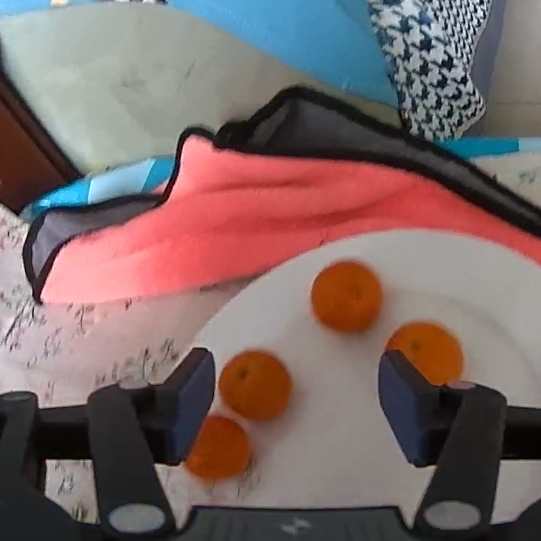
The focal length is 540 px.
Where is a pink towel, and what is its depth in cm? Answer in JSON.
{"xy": [235, 214], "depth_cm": 29.6}
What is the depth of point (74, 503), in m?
0.236
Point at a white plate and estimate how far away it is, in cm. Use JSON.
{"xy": [530, 340], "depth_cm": 20.2}
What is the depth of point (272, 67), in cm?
32.3
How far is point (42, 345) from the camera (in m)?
0.330
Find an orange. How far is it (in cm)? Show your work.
Position in the image: (346, 292)
Endpoints: (346, 261), (346, 333)
Size in the image = 333 - 261 = 72 px
Actual size ~ 3.3 cm
Depth = focal length * actual size / size in the image = 540 * 3.3 / 72 = 24.8 cm
